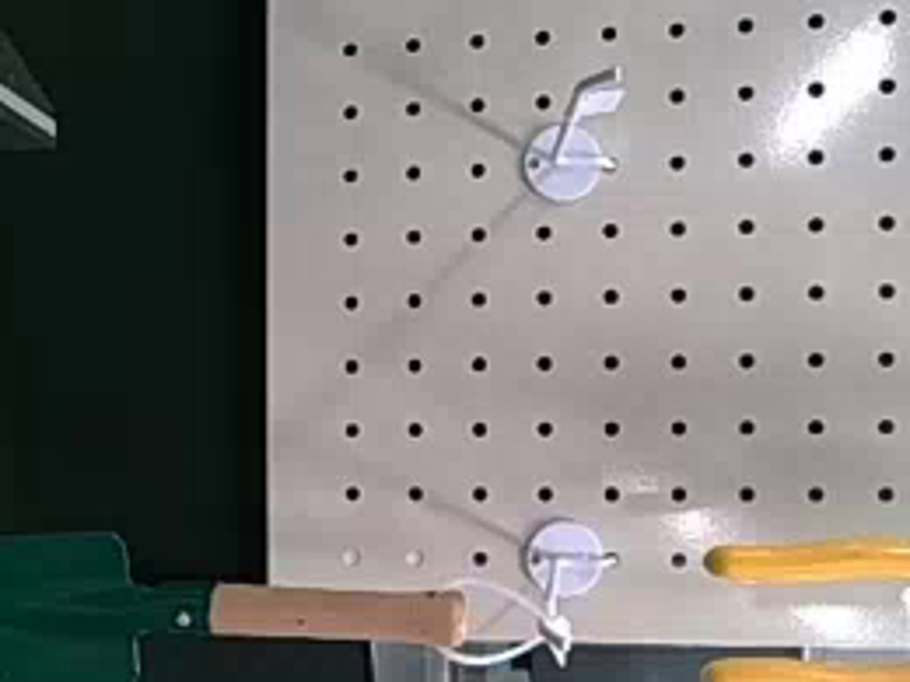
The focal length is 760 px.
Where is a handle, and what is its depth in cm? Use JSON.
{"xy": [267, 613], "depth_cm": 26.5}
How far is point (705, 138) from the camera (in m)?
0.327
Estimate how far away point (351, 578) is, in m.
0.346
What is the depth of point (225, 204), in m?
0.377
